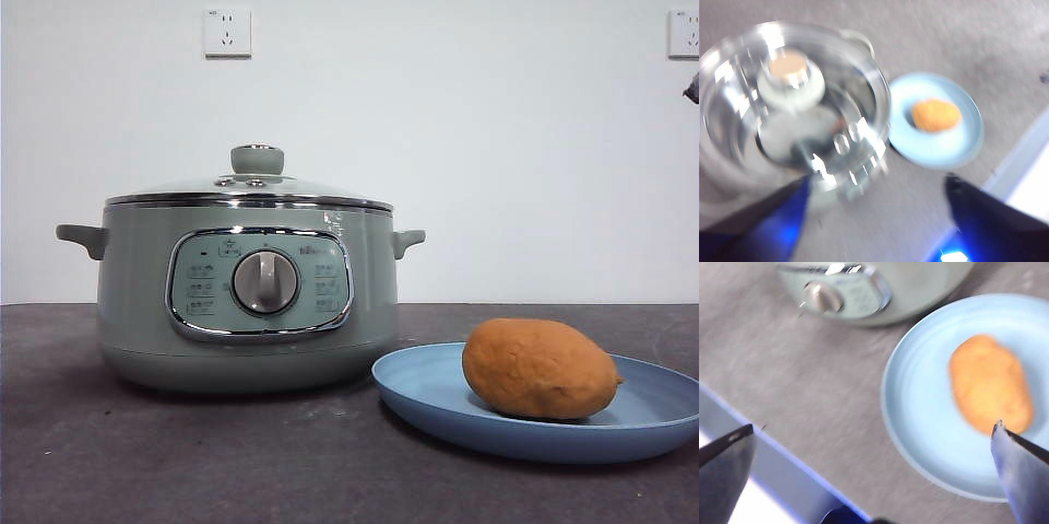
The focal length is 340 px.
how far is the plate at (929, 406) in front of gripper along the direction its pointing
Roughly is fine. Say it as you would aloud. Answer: Seven inches.
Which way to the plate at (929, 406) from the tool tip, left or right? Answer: Right.
